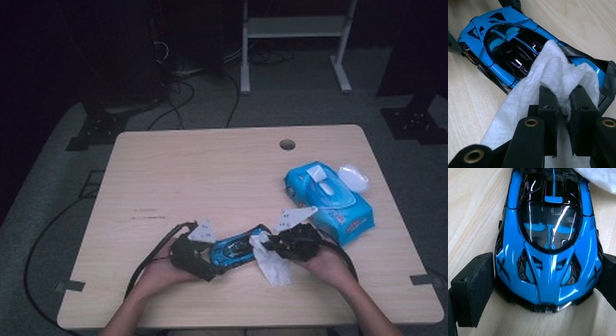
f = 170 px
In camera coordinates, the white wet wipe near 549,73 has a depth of 0.087 meters.
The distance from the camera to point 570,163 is 0.087 meters.
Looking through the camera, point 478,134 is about 0.136 meters away.
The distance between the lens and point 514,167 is 0.048 meters.
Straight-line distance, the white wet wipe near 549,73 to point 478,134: 0.084 meters.
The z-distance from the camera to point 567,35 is 0.181 meters.
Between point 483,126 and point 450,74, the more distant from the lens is point 450,74.
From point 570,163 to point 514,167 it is 0.051 meters.
